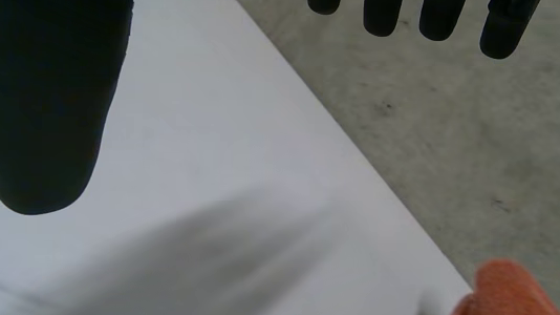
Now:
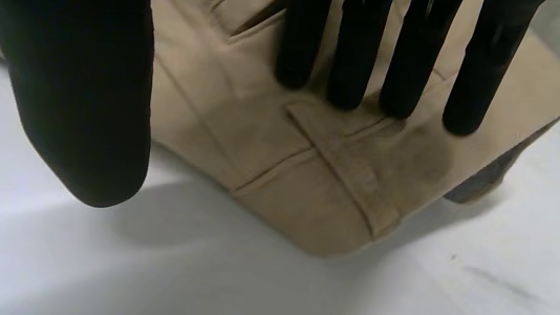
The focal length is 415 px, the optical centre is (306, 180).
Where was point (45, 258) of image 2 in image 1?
out of view
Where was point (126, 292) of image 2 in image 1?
out of view
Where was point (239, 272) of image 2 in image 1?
out of view
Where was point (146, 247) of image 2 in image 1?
out of view
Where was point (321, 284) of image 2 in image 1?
out of view
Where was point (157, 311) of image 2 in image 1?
out of view
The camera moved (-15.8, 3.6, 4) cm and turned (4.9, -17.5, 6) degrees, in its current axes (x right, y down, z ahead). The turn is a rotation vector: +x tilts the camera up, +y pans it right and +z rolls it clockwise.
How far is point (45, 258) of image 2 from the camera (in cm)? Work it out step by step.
Match in image 1: out of view, so can't triangulate
Depth by eye ≈ 12.0 cm
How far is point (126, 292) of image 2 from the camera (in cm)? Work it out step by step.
Match in image 1: out of view, so can't triangulate
Depth by eye ≈ 12.2 cm
